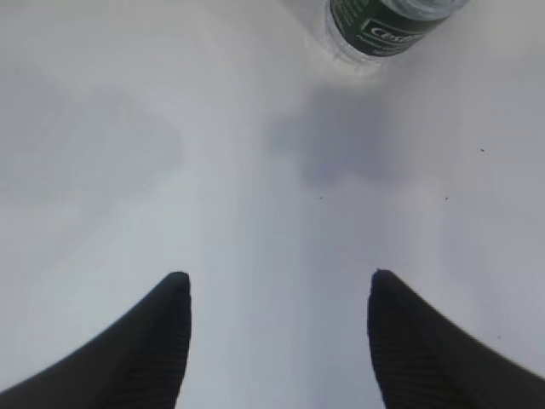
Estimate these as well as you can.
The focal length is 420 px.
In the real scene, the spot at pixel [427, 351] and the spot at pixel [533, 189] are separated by 9.9 inches, point to point.
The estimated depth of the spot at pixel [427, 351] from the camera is 3.2 inches.
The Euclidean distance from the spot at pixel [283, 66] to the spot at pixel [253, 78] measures 0.8 inches.
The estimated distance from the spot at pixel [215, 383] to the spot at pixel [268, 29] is 8.9 inches.
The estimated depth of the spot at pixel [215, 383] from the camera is 10.5 inches.
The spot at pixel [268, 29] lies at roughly 10.5 inches from the camera.
